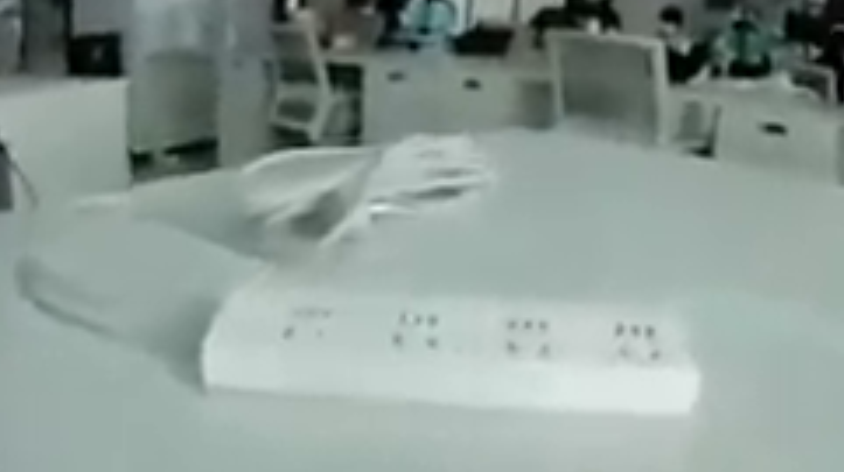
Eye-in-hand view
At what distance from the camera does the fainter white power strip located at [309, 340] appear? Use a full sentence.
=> Looking through the camera, the fainter white power strip located at [309, 340] is about 29.3 centimeters away.
